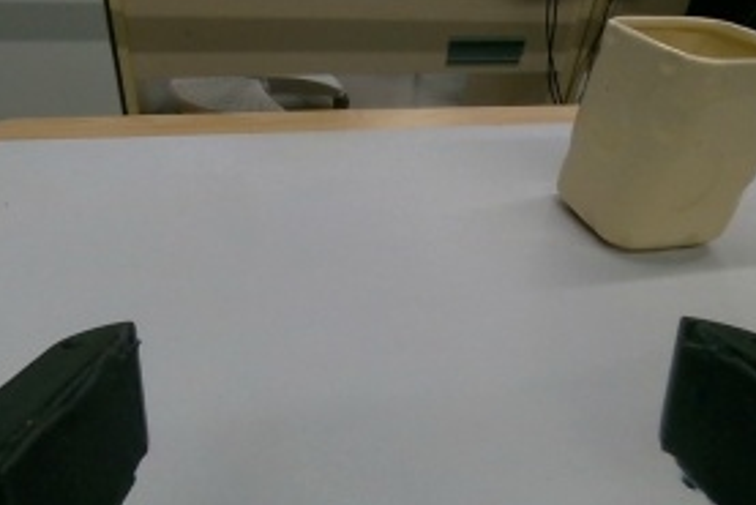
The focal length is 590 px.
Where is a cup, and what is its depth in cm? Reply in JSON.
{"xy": [697, 83], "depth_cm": 27.4}
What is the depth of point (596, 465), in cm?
22.2
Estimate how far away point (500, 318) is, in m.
0.287
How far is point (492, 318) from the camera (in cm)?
28.7
